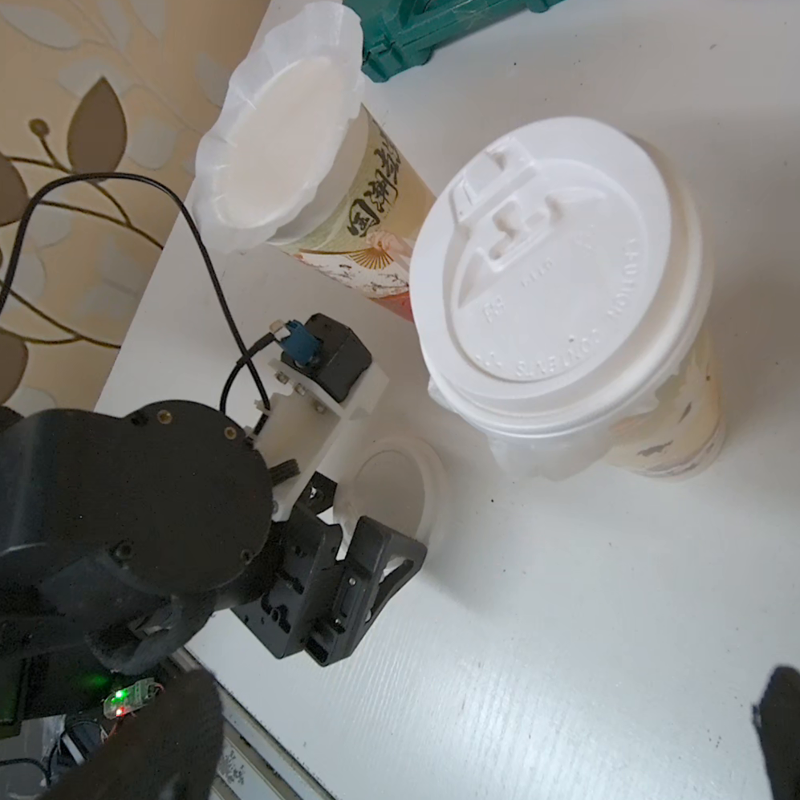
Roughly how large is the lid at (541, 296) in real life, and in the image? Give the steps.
True size ≈ 8.3 cm
Edges: (539, 433), (544, 121)
Apparent size = √((544 − 539)² + (433 − 121)²) = 312 px
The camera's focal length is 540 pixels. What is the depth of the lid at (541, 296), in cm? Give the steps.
Depth = focal length × true size ÷ apparent size = 540 × 8.3 ÷ 312 = 14.4 cm
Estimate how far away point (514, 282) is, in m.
0.15
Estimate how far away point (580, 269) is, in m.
0.14
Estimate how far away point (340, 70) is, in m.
0.25
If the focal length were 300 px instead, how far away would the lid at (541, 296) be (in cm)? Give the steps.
Depth = focal length × true size ÷ apparent size = 300 × 8.3 ÷ 312 = 8.0 cm
